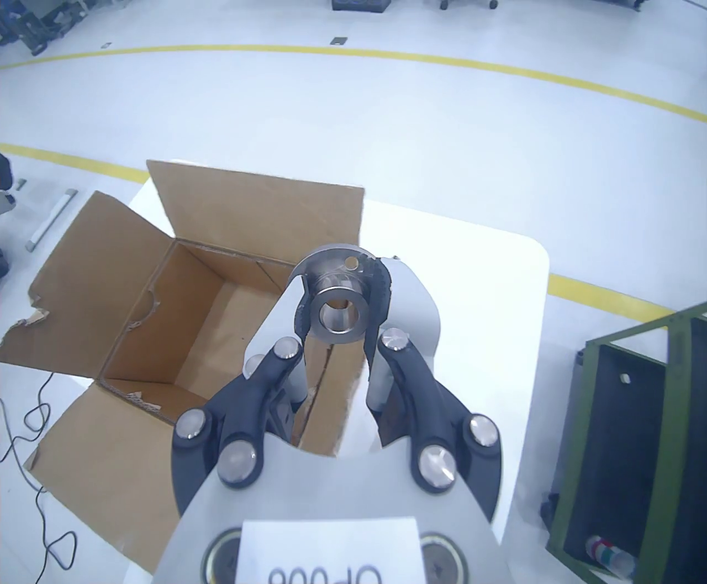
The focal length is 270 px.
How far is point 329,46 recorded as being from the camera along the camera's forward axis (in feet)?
6.40

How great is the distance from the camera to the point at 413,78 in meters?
1.68

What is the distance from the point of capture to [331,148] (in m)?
1.51

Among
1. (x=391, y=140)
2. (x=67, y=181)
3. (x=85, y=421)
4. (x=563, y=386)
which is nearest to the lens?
(x=85, y=421)

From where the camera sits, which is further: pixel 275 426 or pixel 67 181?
pixel 67 181

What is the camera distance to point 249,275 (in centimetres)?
45.9

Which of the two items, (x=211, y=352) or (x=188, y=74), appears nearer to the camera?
(x=211, y=352)

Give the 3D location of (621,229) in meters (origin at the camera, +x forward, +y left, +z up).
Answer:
(1.119, -1.309, 0.249)

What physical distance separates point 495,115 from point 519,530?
1.95m

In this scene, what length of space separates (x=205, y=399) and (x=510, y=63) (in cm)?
251.0

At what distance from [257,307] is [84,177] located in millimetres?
2108

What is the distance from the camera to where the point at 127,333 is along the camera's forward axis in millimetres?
369

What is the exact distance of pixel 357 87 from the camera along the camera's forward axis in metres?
1.71

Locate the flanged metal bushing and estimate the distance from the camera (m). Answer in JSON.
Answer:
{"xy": [336, 317], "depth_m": 0.120}

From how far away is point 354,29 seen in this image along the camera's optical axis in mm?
2011

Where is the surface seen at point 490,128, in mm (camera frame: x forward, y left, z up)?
(1443, -851, 887)

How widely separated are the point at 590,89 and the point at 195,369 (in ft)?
8.32

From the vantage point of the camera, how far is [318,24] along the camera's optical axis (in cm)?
210.6
